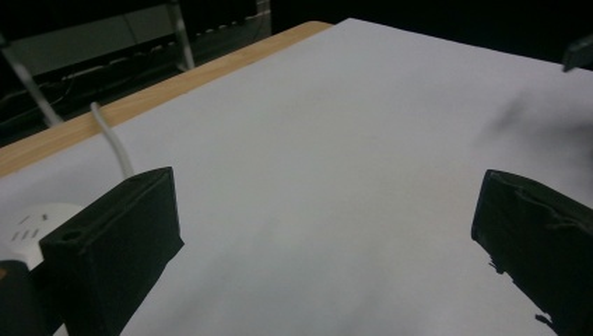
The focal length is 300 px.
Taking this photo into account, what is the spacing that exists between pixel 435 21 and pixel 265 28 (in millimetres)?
1675

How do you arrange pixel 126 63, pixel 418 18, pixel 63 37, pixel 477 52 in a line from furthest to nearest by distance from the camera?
1. pixel 126 63
2. pixel 63 37
3. pixel 418 18
4. pixel 477 52

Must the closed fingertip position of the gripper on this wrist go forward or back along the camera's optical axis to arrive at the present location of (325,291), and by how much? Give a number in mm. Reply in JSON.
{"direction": "forward", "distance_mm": 92}

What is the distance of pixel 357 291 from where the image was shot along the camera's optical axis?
0.20 meters

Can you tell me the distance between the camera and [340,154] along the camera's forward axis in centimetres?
30.9

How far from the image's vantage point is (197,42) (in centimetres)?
208.0

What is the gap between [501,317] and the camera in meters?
0.19

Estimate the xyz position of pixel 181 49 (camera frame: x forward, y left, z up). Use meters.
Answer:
(1.625, 0.615, 0.635)

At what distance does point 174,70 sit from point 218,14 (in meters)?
0.57

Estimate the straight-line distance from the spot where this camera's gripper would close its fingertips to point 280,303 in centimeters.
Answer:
12.1

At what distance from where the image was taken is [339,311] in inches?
7.65

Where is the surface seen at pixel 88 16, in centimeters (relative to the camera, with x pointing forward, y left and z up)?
(139.7, 96.1, 70.4)

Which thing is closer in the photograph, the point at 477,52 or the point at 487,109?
the point at 487,109

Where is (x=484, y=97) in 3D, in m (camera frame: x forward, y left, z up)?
(0.385, -0.243, 0.090)

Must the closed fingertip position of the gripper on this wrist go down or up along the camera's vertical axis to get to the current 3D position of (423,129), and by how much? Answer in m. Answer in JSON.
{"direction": "up", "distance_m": 0.049}

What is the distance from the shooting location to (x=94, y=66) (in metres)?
1.63

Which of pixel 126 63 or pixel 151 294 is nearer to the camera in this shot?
pixel 151 294

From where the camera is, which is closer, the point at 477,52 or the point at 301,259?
the point at 301,259

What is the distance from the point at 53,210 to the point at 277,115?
0.23m

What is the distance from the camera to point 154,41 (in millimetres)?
1787

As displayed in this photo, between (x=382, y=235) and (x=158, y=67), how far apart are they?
6.293 ft

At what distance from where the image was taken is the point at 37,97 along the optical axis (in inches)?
51.31

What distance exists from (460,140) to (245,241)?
249mm

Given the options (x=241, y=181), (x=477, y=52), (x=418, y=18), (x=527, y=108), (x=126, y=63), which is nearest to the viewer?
(x=241, y=181)

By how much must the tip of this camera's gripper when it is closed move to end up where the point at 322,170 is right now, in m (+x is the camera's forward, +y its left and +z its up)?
(0.180, -0.016, 0.004)

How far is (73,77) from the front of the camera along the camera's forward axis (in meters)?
1.58

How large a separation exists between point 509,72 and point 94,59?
1.86 metres
